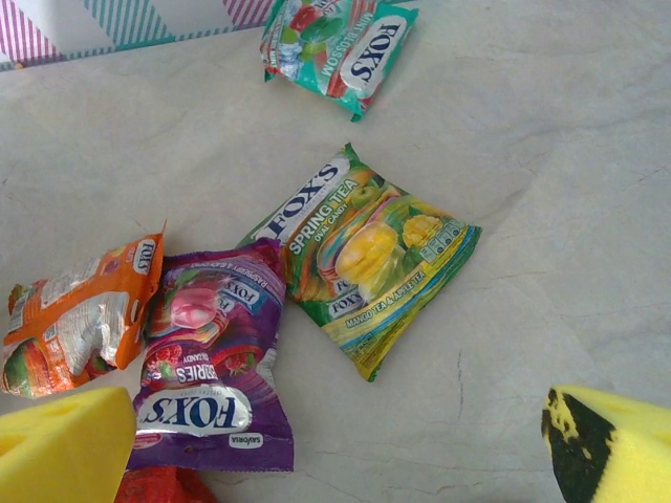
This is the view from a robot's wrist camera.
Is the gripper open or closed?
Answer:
It is open.
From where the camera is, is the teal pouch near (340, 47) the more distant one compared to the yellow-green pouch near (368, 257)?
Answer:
Yes
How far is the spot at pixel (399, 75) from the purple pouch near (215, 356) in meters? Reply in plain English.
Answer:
The vector from the spot at pixel (399, 75) to the purple pouch near (215, 356) has a length of 0.309 metres.
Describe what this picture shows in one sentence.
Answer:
Several colorful Fox's candy packets lie on a pale, marble-like surface, with two yellow gripper fingers at the bottom corners.
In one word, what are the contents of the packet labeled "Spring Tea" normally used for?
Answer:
Eating
